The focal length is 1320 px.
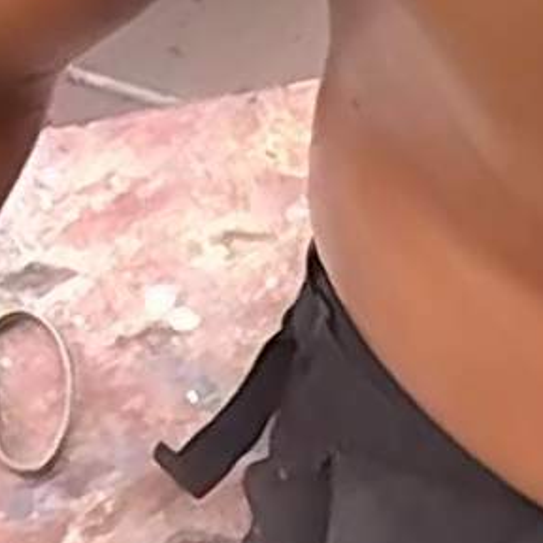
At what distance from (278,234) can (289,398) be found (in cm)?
18.7

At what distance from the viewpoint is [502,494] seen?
1.452ft

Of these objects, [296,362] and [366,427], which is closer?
[366,427]

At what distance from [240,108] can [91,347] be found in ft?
0.55

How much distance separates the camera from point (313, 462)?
1.608 feet

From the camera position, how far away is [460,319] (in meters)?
0.41

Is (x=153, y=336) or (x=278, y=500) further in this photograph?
(x=153, y=336)

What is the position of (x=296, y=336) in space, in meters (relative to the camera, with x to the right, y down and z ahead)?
(0.010, 0.026, 0.531)

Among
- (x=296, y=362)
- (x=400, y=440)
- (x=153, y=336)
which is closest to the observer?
(x=400, y=440)

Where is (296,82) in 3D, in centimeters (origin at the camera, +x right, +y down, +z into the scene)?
(1.4, -10.8, 74.6)

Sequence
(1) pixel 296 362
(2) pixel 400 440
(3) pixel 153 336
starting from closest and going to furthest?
1. (2) pixel 400 440
2. (1) pixel 296 362
3. (3) pixel 153 336

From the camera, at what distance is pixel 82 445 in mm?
622

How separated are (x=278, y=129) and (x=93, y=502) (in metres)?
0.24

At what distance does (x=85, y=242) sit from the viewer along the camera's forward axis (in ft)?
2.27

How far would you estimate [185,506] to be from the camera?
0.61 m

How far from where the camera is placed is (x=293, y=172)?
72.1 centimetres

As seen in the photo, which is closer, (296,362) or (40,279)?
(296,362)

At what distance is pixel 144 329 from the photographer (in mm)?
664

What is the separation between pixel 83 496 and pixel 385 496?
20.6 cm

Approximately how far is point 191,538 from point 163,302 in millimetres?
129

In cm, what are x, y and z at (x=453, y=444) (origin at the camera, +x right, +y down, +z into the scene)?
(6.2, 5.9, 45.8)

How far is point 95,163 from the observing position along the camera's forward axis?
716 millimetres

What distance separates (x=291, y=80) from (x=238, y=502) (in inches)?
10.06
